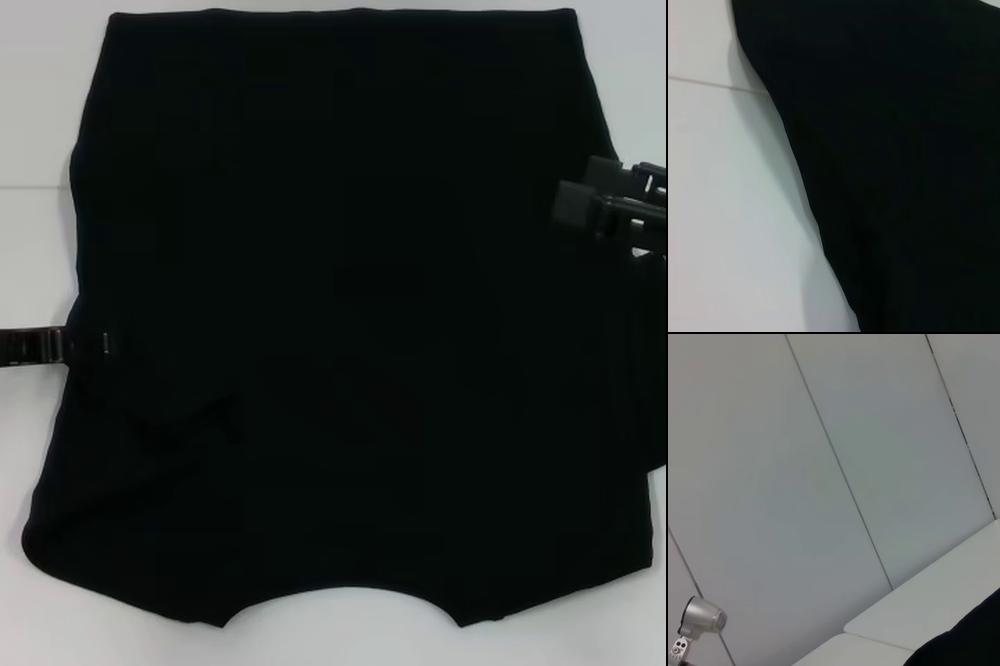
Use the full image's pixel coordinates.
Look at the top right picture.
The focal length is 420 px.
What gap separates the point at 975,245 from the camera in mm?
292

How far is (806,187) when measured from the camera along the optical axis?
0.269m

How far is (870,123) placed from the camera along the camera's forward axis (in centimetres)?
34.1

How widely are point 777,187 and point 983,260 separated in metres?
0.148

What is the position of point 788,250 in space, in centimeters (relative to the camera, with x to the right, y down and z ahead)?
(-2.5, 4.7, 23.3)

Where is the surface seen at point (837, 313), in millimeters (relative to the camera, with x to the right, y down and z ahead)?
(2, 77, 220)

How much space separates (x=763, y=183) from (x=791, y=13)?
0.210 m

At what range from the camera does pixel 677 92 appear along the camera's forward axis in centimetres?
28.4

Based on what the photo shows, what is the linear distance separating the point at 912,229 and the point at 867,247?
0.042 meters

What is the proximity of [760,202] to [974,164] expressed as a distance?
19.5 cm

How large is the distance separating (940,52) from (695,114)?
0.299 m

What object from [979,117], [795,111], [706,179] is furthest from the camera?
[979,117]

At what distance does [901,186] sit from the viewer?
302mm

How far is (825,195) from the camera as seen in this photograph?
0.886ft

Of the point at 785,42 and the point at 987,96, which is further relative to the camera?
the point at 987,96

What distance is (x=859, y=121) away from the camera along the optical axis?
0.336 m

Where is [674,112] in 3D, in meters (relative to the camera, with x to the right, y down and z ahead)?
(-0.102, -0.034, 0.272)

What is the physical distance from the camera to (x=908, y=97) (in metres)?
0.385

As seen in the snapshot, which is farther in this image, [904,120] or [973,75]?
[973,75]

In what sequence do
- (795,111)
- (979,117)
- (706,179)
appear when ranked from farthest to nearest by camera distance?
1. (979,117)
2. (795,111)
3. (706,179)

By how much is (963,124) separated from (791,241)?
22.6 centimetres

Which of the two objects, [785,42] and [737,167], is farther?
[785,42]

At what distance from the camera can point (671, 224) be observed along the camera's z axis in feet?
0.718
